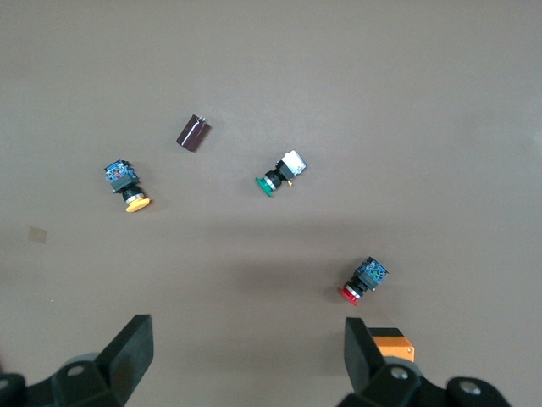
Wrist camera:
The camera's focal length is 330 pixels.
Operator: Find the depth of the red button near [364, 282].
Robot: It's about 52.5 cm away.
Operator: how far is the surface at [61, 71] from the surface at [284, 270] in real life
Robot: roughly 48.5 cm
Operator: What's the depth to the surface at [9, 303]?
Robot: Around 56.3 cm.
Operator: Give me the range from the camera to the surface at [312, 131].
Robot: It's roughly 52.6 cm from the lens.
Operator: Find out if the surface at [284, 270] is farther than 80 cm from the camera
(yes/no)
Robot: No
